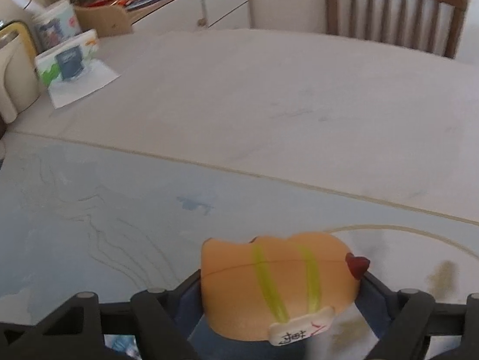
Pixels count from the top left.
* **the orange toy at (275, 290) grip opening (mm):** 41
